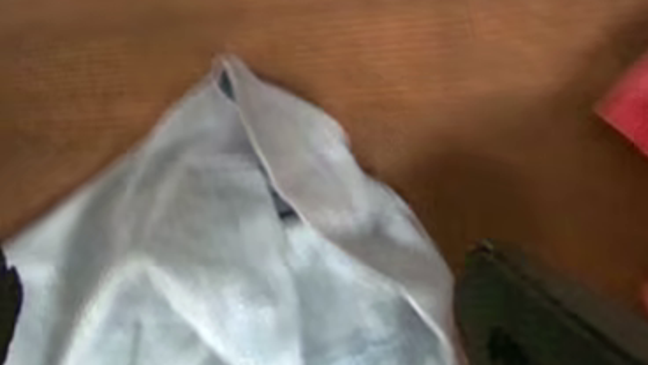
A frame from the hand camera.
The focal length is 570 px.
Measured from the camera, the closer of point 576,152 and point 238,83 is point 238,83.
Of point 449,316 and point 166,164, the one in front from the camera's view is point 449,316.
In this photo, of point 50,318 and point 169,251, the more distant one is point 50,318.
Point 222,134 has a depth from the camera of 19 cm.
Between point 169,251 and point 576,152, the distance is 14 cm.
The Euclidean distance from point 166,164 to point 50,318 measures 7 cm.
